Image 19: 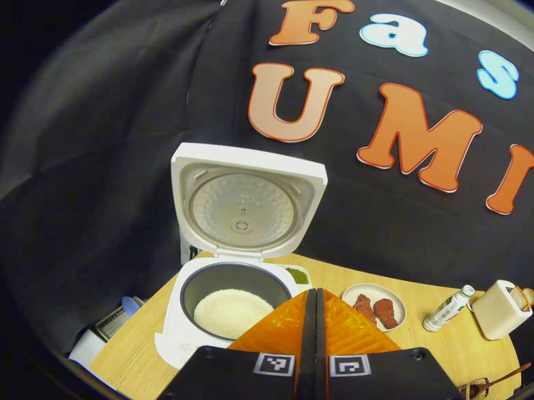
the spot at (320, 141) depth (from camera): 0.652 metres
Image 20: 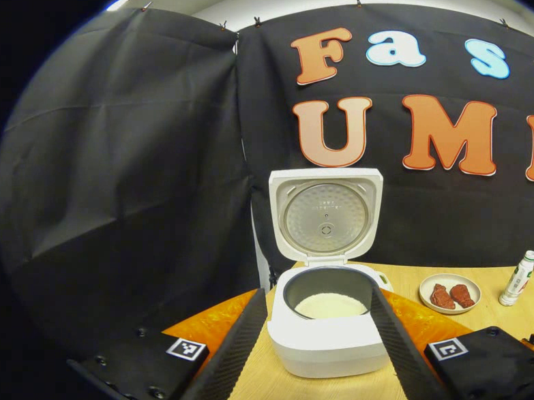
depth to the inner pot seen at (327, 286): 0.506 metres
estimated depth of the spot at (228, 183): 0.993 metres
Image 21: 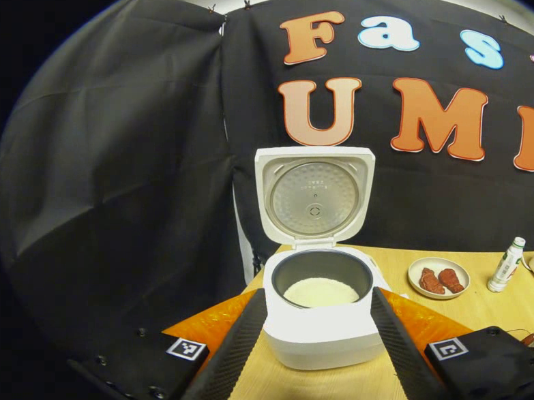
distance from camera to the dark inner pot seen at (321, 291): 0.472 metres
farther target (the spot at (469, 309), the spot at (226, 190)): The spot at (226, 190)
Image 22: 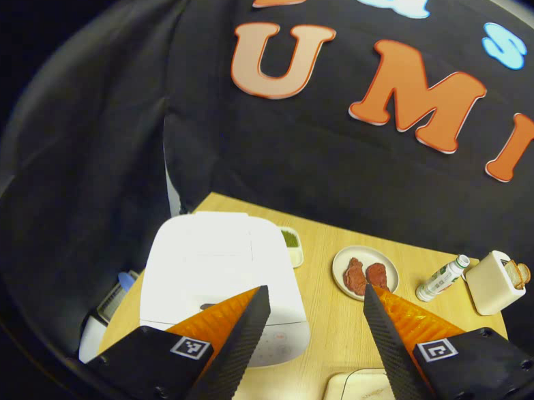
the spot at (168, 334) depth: 0.075 metres
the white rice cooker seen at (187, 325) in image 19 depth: 0.283 metres
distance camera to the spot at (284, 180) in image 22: 0.724 metres
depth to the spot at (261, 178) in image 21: 0.438 metres
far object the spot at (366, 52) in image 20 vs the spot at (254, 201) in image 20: The spot at (254, 201) in image 20
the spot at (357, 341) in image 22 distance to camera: 0.342 metres
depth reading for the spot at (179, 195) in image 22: 1.049 metres
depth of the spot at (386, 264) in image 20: 0.726 metres
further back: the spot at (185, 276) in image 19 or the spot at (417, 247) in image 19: The spot at (417, 247) in image 19
